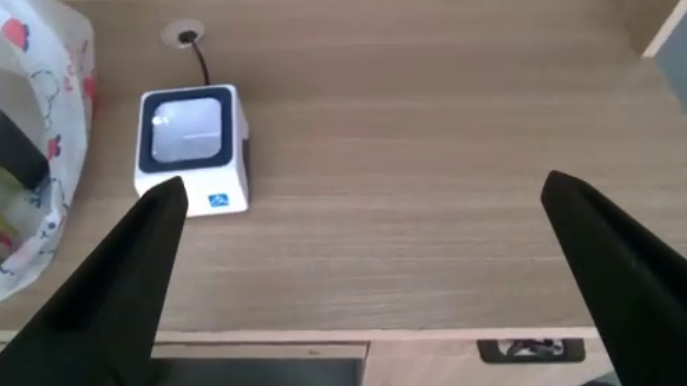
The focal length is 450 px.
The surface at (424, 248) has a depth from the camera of 17.2 in.
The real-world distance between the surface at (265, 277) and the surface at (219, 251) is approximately 2.0 in.
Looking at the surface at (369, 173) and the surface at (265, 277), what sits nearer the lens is the surface at (265, 277).
